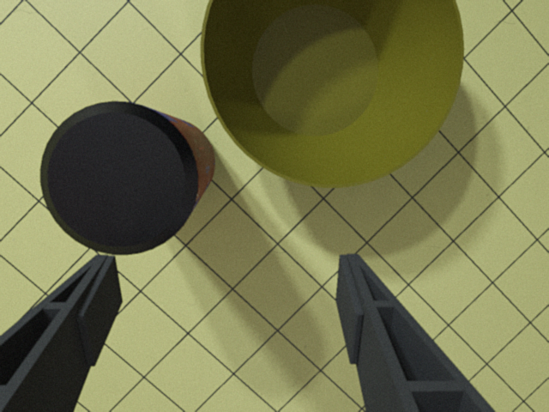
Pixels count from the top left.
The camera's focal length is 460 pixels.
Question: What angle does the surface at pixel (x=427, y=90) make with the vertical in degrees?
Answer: roughly 23°

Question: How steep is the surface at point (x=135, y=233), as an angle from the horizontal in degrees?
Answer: roughly 0°

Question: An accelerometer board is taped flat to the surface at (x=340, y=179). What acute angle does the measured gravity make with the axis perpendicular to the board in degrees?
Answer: roughly 75°

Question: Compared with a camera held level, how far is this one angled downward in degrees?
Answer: roughly 81°

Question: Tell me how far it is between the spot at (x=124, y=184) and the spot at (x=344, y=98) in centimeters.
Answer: roughly 17 cm

